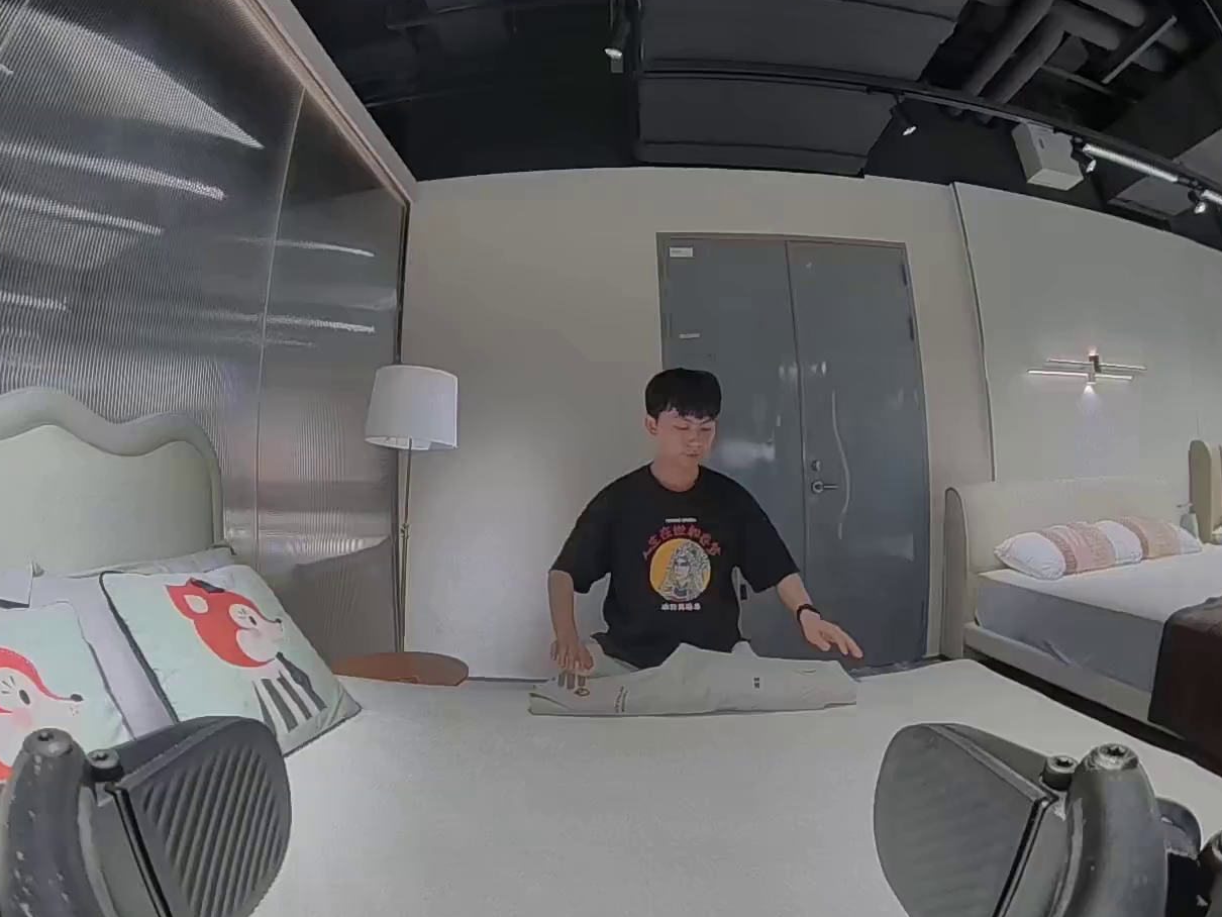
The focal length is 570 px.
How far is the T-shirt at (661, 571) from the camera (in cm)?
153.5
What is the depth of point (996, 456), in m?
2.715
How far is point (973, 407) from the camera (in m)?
2.752
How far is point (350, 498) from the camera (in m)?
2.311
